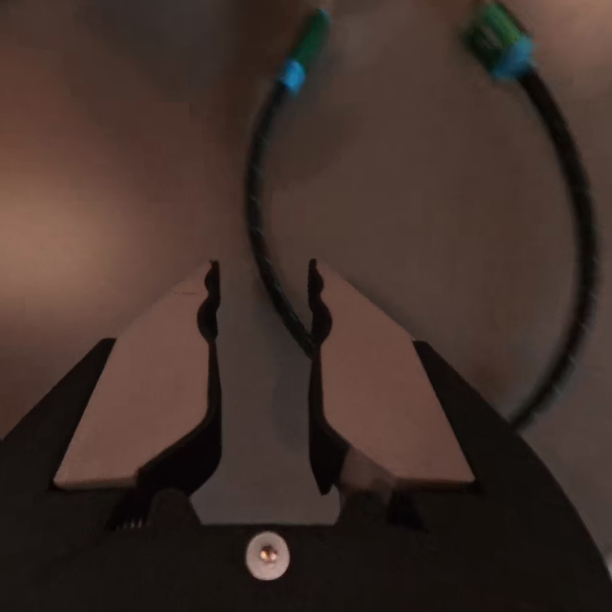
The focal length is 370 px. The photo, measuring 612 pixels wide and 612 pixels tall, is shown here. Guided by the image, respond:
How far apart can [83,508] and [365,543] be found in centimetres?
4.3

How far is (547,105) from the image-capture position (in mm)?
187

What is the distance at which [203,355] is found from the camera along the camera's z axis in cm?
8.7

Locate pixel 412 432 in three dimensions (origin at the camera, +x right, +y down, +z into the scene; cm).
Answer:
(2.0, 2.4, 7.5)

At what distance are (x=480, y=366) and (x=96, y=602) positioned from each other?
0.603 ft

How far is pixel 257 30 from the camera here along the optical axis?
178mm

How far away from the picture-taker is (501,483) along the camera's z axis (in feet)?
0.222

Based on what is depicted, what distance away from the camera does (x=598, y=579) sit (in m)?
0.057

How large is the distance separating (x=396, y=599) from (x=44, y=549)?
48mm

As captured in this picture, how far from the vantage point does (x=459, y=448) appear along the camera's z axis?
0.237 ft

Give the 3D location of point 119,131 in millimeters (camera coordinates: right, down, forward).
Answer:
(-91, -84, 170)

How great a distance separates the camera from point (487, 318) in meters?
0.193

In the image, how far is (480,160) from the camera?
0.192 meters

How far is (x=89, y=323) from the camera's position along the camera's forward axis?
0.169 meters

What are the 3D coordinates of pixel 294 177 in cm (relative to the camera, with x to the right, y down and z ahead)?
(-0.7, -6.3, 18.1)
